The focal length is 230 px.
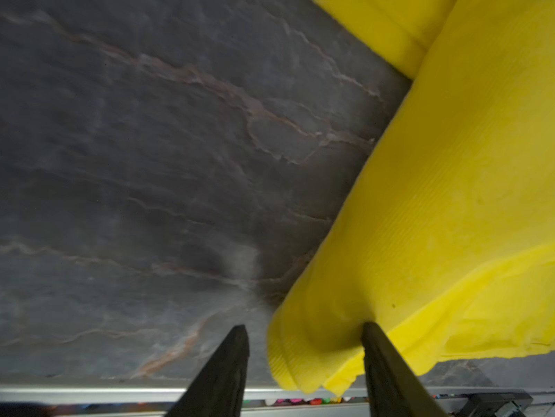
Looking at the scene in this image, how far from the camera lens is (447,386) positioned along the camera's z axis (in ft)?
0.78

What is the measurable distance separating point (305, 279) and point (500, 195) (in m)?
0.08

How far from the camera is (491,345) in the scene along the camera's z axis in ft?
0.66

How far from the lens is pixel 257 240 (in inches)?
4.35

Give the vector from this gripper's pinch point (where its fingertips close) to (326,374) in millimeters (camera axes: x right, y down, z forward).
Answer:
(13, 17, 5)

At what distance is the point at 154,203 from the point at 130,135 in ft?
0.08

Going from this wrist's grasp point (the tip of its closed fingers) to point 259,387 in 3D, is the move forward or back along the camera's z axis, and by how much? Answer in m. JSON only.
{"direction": "forward", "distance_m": 0.056}

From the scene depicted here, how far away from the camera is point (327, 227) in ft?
0.39

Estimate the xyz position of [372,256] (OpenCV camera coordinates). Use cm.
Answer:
(3.7, 1.7, 8.8)

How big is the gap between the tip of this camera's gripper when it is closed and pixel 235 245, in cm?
4.6

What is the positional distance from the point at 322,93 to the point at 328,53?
0.044 feet

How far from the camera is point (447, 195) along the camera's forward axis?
0.266 ft

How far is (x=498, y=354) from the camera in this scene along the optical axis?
211 mm

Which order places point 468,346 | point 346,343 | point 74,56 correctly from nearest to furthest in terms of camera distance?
point 74,56, point 346,343, point 468,346

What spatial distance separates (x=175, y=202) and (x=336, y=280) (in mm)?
70

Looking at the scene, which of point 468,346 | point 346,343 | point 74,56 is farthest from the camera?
point 468,346

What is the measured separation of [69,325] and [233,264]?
6.7cm

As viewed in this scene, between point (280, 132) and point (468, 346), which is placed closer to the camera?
point (280, 132)

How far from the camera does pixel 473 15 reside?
7.6 centimetres

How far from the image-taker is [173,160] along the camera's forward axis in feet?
0.29

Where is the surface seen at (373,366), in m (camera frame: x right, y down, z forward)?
(0.033, 0.050, 0.078)

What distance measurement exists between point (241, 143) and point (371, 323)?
83 millimetres

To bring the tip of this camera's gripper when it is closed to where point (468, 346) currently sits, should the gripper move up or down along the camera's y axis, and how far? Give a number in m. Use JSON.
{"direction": "down", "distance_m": 0.062}

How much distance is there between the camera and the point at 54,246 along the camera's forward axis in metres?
0.09

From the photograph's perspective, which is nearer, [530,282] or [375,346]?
[375,346]

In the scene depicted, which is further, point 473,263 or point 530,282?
point 530,282

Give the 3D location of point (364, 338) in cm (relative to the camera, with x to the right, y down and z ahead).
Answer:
(3.4, 4.7, 8.8)
